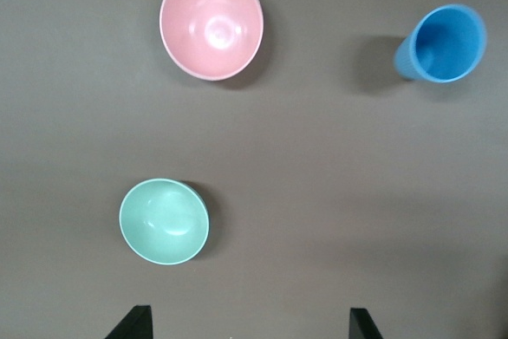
Question: Estimate the distance between the fingertips and the pink bowl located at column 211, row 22. I need it in m. Digits only.
Answer: 0.437

Question: Still short of the blue cup located at column 444, row 48 after the jaws advance 0.4 metres straight ahead?
Answer: no

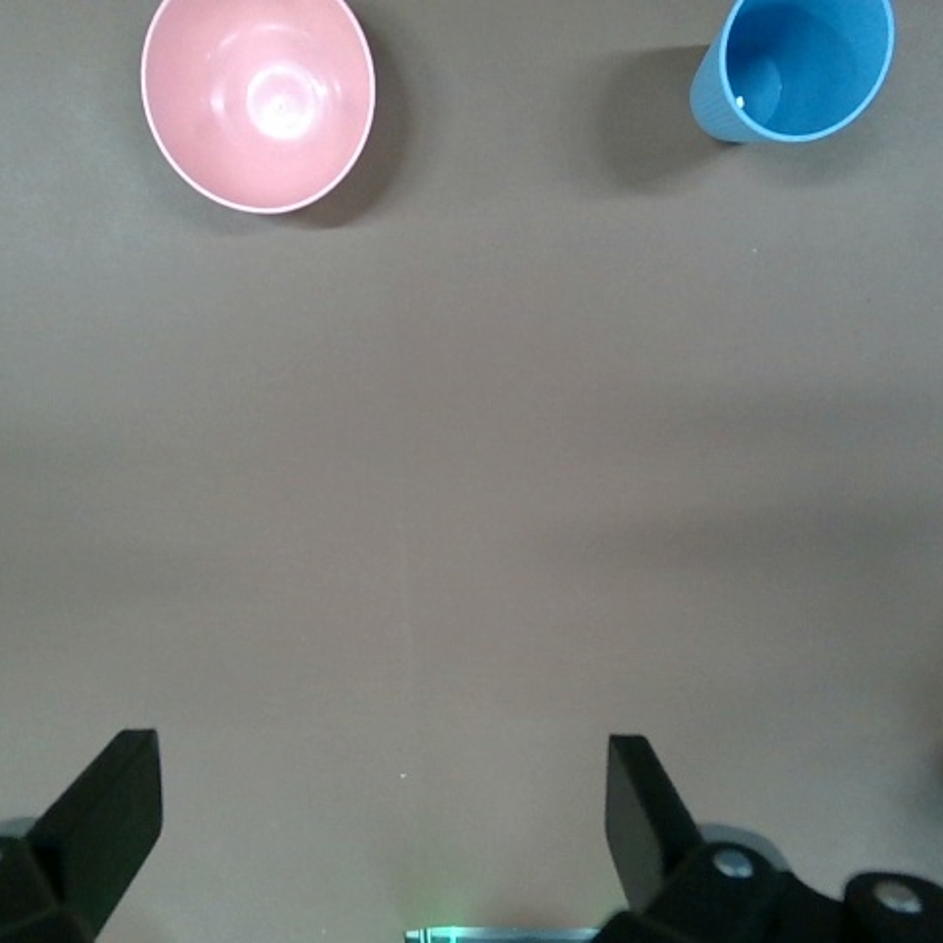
Question: Estimate the distance between the fingertips and the pink bowl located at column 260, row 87. I need it in m. Digits only.
Answer: 0.441

